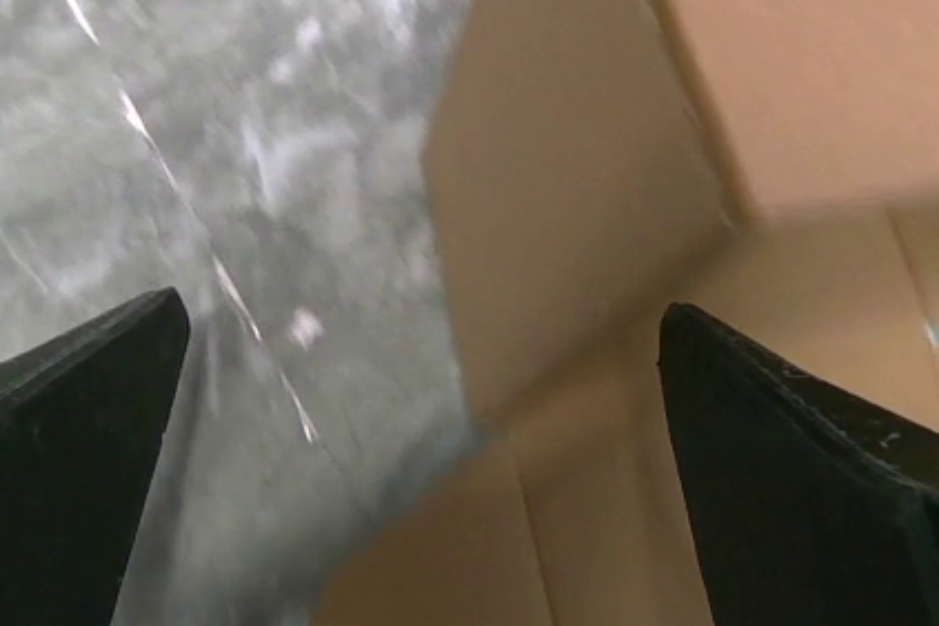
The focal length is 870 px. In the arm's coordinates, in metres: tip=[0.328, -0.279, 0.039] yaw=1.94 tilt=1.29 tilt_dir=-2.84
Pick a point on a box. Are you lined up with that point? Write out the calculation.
Box: pixel (806, 45)
Spot straight below the gripper: (396, 353)
Offset right in the picture ≈ 0.025 m
Offset up in the picture ≈ 0.007 m
Picture right, in the arm's axes = (cos(yaw), sin(yaw)) = (cos(1.94), sin(1.94)) = (-0.361, 0.933)
Picture up, in the arm's axes = (-sin(yaw), cos(yaw)) = (-0.933, -0.361)
Move = offset right * picture right + offset up * picture up = 0.025 * (-0.361, 0.933) + 0.007 * (-0.933, -0.361) = (-0.016, 0.021) m
Target = tip + move = (0.328, -0.279) + (-0.016, 0.021) = (0.312, -0.258) m
Distance to move = sqrt((-0.016)^2 + 0.021^2) = 0.026 m
Lined up (within 0.02 m)? 0.026 >= 0.02, so no
